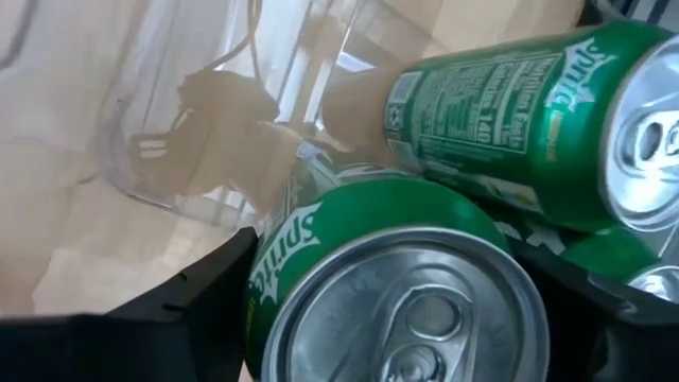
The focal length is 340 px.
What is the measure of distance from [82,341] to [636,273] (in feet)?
0.47

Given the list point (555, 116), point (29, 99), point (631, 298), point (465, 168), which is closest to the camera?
point (631, 298)

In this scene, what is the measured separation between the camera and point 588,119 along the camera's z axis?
8.8cm

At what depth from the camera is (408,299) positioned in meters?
0.06

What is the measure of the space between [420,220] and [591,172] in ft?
0.18

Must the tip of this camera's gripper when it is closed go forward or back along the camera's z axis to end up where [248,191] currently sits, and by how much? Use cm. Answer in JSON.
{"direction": "forward", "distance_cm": 8.4}

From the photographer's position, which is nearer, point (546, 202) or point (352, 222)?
point (352, 222)

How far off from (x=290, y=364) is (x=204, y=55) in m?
0.16

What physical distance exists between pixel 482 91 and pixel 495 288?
0.242ft

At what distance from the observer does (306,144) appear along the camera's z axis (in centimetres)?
19.7

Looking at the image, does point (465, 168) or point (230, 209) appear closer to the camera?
point (465, 168)

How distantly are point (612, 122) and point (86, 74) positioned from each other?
0.20 meters

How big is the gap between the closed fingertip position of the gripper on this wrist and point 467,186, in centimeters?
5.2

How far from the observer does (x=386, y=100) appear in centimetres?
19.8

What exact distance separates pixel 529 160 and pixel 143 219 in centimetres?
17.8

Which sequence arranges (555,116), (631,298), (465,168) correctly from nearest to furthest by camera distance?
1. (631,298)
2. (555,116)
3. (465,168)

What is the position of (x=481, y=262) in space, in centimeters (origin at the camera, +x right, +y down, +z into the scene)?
(2.8, 1.4, 6.7)

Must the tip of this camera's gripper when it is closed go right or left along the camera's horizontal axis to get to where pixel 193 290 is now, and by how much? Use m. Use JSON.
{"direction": "left", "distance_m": 0.038}

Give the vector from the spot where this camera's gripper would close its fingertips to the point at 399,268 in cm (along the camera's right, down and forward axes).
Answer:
(0.1, -0.4, -4.5)

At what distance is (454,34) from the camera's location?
0.21m

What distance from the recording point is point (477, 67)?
0.12m

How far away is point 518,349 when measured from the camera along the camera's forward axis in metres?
0.07

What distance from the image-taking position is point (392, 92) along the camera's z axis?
0.19m

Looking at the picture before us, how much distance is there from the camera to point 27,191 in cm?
16.1

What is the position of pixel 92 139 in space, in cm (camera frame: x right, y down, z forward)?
(-11.8, -2.5, 16.4)

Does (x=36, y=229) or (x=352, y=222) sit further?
(x=36, y=229)

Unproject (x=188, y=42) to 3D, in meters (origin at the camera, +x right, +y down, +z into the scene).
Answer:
(-0.073, -0.073, 0.167)
